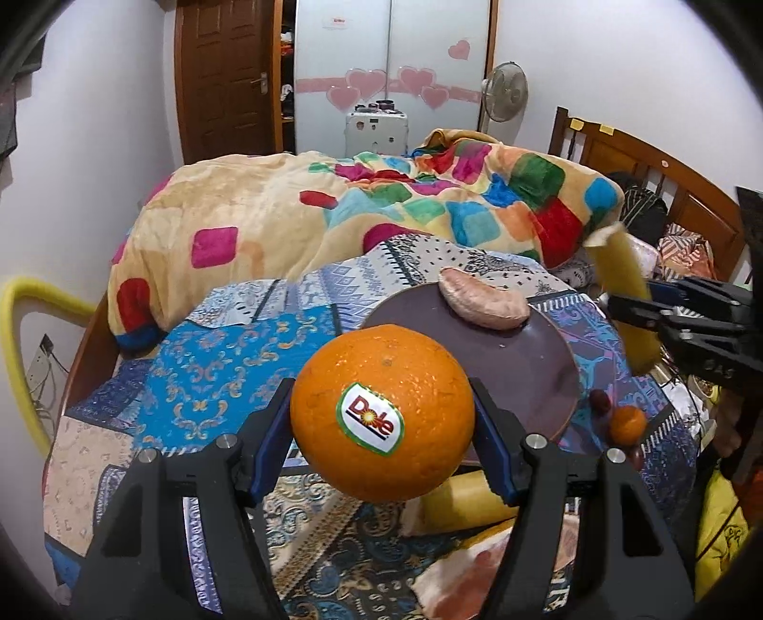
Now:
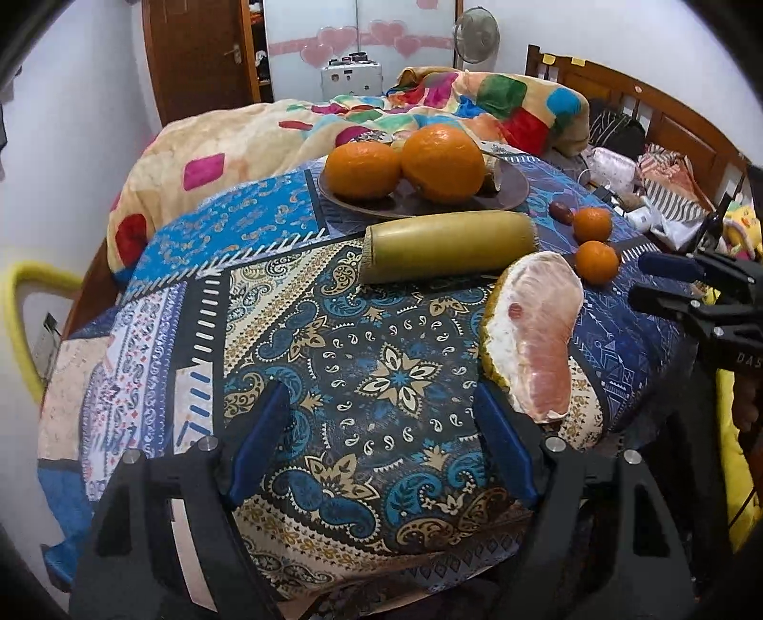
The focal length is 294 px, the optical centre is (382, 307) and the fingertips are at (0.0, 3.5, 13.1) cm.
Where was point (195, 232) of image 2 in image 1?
[207, 385]
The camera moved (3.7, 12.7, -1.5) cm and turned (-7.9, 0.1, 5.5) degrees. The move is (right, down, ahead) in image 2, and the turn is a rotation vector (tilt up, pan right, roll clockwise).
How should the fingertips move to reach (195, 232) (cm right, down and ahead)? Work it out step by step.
Same point in image 1: (207, 385)
Lens distortion: too large to triangulate
Depth ~ 24.2 cm
Right of the camera ~ -18.6 cm
Down from the camera ~ -7.5 cm
From the fingertips = (right, down, depth) - fingertips = (-18.6, -7.5, 24.2) - (0.0, 3.5, 13.1) = (-18.6, -11.0, 11.1) cm
If I closed now, would that point be between the fingertips? no
